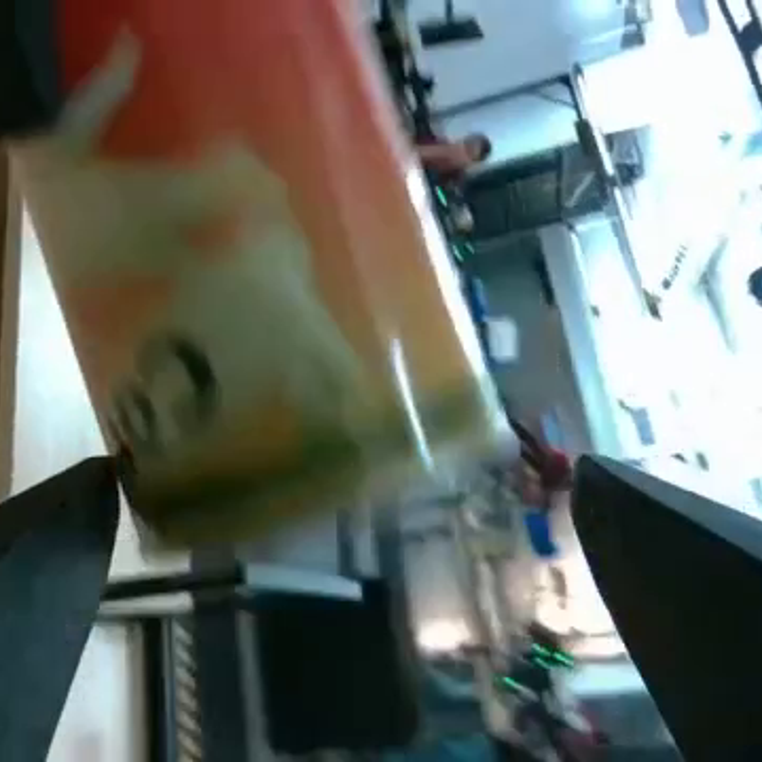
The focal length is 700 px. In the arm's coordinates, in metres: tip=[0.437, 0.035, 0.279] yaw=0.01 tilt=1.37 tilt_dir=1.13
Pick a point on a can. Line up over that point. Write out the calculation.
Can: at (261, 318)
Spot straight below the gripper: left of the image
Error right in the image ≈ -0.030 m (measured parallel to the ground, though from here the point appears right of the landing spot)
Error up in the image ≈ 0.013 m
Image right, in the arm's axes = (cos(yaw), sin(yaw)) = (cos(0.01), sin(0.01)) = (1.000, 0.010)
Image up, in the arm's axes = (-sin(yaw), cos(yaw)) = (-0.010, 1.000)
Move = error right × image right + error up × image up = -0.030 × (1.000, 0.010) + 0.013 × (-0.010, 1.000) = (-0.030, 0.013) m
Goal = tip + move = (0.437, 0.035) + (-0.030, 0.013) = (0.407, 0.048) m
Length of the move = √((-0.030)² + 0.013²) = 0.033 m
Lined up before moving (within 0.02 m)? 0.033 ≥ 0.02, so no
